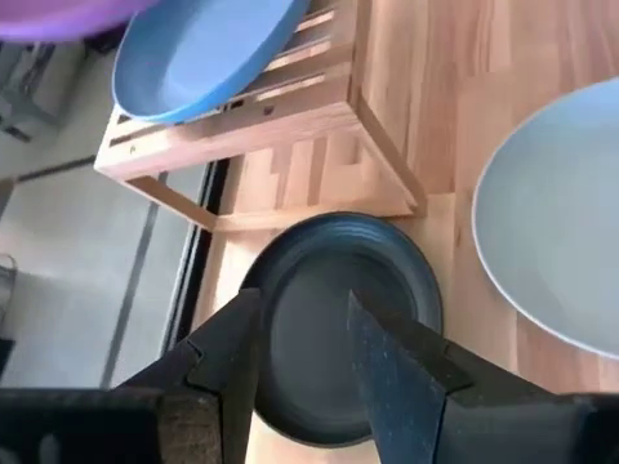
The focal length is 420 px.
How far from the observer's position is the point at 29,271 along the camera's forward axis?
2477 mm

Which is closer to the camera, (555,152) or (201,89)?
(201,89)

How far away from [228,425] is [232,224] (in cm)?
42.7

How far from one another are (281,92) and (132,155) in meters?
0.144

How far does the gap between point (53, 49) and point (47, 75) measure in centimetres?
26.3

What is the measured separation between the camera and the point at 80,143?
279.4cm

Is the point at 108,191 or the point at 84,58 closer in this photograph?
the point at 108,191

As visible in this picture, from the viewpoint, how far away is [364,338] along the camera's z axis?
0.307ft

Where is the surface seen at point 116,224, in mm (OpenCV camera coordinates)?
(-1045, -39, 2172)

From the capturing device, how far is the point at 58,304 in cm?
216.2

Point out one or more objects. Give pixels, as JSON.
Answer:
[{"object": "black plate", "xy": [341, 309]}]

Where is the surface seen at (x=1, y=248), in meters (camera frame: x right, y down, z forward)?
(-2.235, 0.117, 2.822)

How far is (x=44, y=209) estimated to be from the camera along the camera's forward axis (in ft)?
8.877

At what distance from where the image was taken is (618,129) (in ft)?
1.051

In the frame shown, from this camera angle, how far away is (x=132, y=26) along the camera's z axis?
354 millimetres

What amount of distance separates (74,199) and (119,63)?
101.16 inches

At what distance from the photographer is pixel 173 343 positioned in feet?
1.454

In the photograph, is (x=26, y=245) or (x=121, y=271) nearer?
(x=121, y=271)
